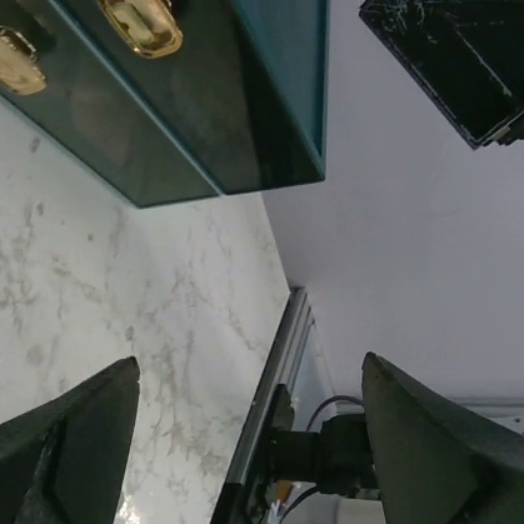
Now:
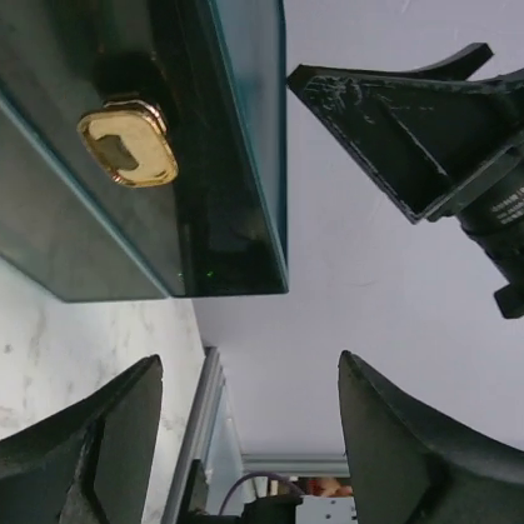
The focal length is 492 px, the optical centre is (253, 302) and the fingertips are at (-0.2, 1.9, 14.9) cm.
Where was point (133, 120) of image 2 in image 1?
out of view
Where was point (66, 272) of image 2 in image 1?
[140, 181]
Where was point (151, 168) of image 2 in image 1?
[161, 34]
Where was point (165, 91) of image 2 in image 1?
out of view
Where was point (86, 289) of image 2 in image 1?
[155, 194]
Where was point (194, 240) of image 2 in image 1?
[234, 133]
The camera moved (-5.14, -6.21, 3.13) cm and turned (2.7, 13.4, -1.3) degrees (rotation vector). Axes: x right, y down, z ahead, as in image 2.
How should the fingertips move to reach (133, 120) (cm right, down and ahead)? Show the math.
In image 1: out of view, so can't triangulate
Depth by eye ~ 15.4 cm
Right of the camera = (x - centre x) * depth / focal length = (133 - 253) * 15.4 / 492 = -3.8 cm
Down from the camera = (y - centre y) * depth / focal length = (120 - 302) * 15.4 / 492 = -5.7 cm
Offset = (right, down, depth) - fingertips = (-3.8, -5.7, 15.4) - (-0.2, 1.9, 14.9) = (-3.6, -7.6, 0.5) cm
Would the fingertips close on that exact spot? no
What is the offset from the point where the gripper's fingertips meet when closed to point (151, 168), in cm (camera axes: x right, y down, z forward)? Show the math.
In image 1: (161, 34)
Lens distortion: small
With the camera's turn undone = (161, 34) rotated by (-2.7, -13.4, 1.3) degrees = (45, 42)
Disparity in y = 42 - 168 = -126 px
Pixels from centre = 42 - 302 = -260 px
Depth = (focal length * move down - pixels from centre * move ahead) / disparity = (492 * (-6.21) - (-260) * 3.13) / (-126) = (-3055.32 - (-813.8)) / (-126) = -2241.52 / (-126) = 17.8 cm
Right of the camera = (x - centre x) * depth / focal length = (151 - 253) * 17.8 / 492 = -3.7 cm
Down from the camera = (y - centre y) * depth / focal length = (168 - 302) * 17.8 / 492 = -4.8 cm
Offset = (right, down, depth) - fingertips = (-3.7, -4.8, 17.8) - (-0.2, 1.9, 14.9) = (-3.5, -6.7, 2.9) cm
Would the fingertips close on that exact spot? no
